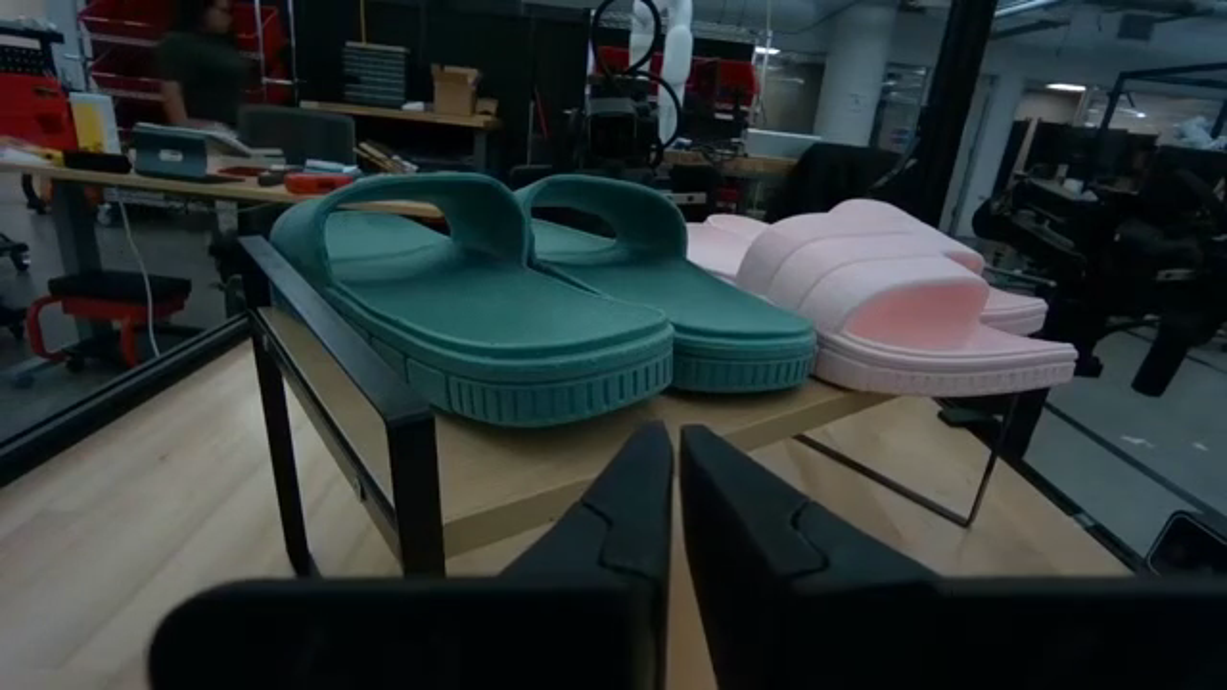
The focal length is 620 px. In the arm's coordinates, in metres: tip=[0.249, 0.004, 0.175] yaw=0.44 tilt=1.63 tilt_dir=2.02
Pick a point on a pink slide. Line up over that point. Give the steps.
Pink slide: at (863, 217)
Where the gripper would land: below the image
Offset right in the image ~ 0.121 m
Offset up in the image ~ 0.256 m
Image right, in the arm's axes = (cos(yaw), sin(yaw)) = (cos(0.44), sin(0.44)) = (0.905, 0.426)
Image up, in the arm's axes = (-sin(yaw), cos(yaw)) = (-0.426, 0.905)
Move = offset right * image right + offset up * image up = 0.121 * (0.905, 0.426) + 0.256 * (-0.426, 0.905) = (0.000, 0.283) m
New position = tip + move = (0.249, 0.004) + (0.000, 0.283) = (0.249, 0.287) m
Length of the move = sqrt(0.000**2 + 0.283**2) = 0.283 m
Lined up before moving (within 0.02 m)? 0.283 >= 0.02, so no
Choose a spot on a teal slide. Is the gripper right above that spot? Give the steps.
Teal slide: at (522, 351)
Where the gripper would land: below the image
Offset right in the image ~ -0.039 m
Offset up in the image ~ 0.079 m
Image right, in the arm's axes = (cos(yaw), sin(yaw)) = (cos(0.44), sin(0.44)) = (0.905, 0.426)
Image up, in the arm's axes = (-sin(yaw), cos(yaw)) = (-0.426, 0.905)
Move = offset right * image right + offset up * image up = -0.039 * (0.905, 0.426) + 0.079 * (-0.426, 0.905) = (-0.069, 0.055) m
New position = tip + move = (0.249, 0.004) + (-0.069, 0.055) = (0.180, 0.059) m
Length of the move = sqrt((-0.069)**2 + 0.055**2) = 0.088 m
Lined up (within 0.02 m)? 0.088 >= 0.02, so no
